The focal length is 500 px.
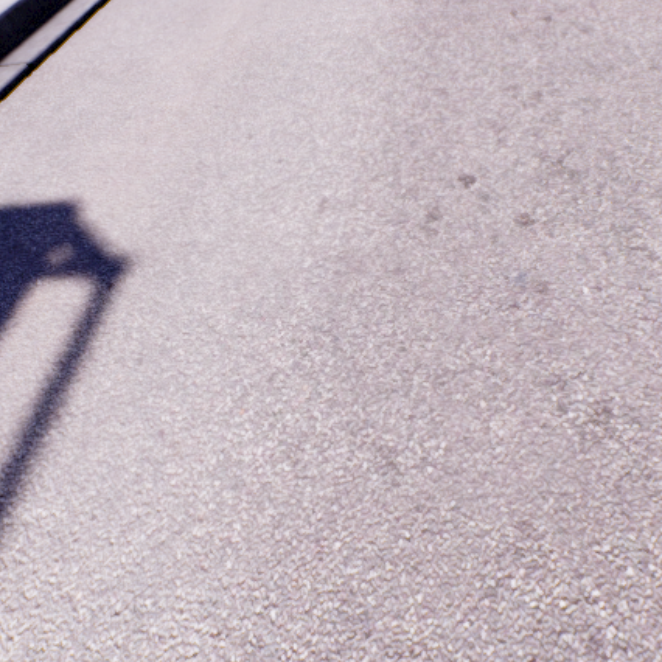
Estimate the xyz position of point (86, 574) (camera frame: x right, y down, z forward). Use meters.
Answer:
(-0.61, 0.60, 1.19)

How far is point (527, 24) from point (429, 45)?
468mm

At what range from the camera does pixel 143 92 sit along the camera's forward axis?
2.79 metres

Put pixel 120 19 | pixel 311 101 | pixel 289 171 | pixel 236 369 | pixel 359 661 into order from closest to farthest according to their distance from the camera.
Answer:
pixel 359 661
pixel 236 369
pixel 289 171
pixel 311 101
pixel 120 19

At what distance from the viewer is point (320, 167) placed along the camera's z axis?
206 cm

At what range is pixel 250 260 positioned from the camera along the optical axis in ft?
5.84

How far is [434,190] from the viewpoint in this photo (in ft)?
6.12

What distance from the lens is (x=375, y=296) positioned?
160 cm

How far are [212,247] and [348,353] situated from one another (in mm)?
737

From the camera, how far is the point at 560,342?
141cm

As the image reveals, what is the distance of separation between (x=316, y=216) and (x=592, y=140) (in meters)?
1.04

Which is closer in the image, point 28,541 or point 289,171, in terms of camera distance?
point 28,541

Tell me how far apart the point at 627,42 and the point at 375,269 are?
165cm

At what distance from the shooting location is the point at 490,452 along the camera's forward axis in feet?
4.12

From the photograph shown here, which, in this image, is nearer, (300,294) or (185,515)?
(185,515)

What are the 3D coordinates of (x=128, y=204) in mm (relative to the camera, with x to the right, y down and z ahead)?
(-912, -570, 2117)

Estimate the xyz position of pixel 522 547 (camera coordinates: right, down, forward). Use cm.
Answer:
(40, 45, 113)

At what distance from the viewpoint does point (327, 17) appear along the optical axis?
118 inches

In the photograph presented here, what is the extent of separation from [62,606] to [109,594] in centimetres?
12

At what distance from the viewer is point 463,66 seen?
2370 mm

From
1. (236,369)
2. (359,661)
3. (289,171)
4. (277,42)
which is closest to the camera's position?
(359,661)

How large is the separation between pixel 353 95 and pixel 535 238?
1229 mm
